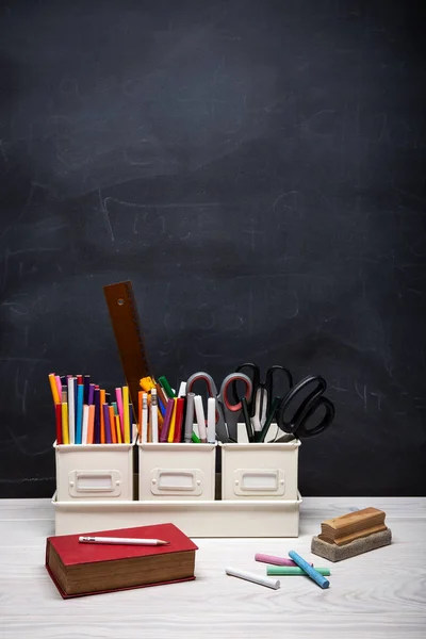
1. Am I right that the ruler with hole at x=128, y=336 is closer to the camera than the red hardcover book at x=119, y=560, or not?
No
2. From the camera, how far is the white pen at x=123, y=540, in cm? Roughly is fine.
About 155 cm
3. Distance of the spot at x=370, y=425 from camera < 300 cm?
Yes
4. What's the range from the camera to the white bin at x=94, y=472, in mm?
About 1682 mm
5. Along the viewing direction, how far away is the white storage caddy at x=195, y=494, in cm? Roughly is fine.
About 169 cm
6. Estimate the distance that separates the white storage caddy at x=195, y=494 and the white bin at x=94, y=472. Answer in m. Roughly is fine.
About 0.14 m
